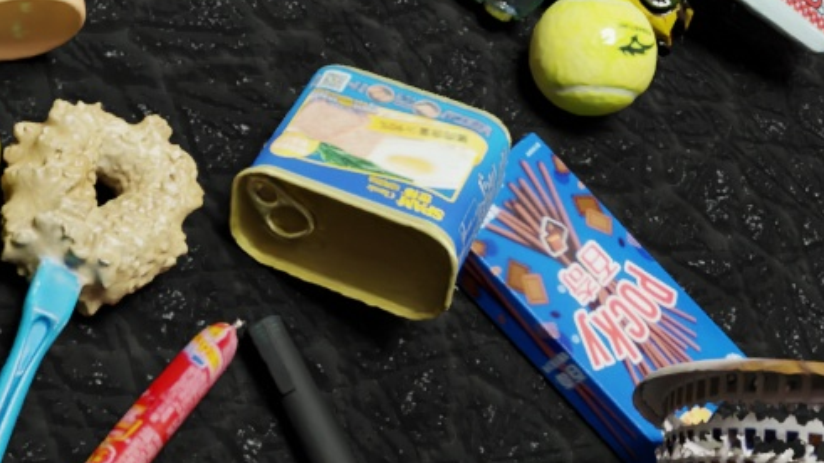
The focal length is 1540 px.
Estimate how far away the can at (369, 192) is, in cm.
67.0
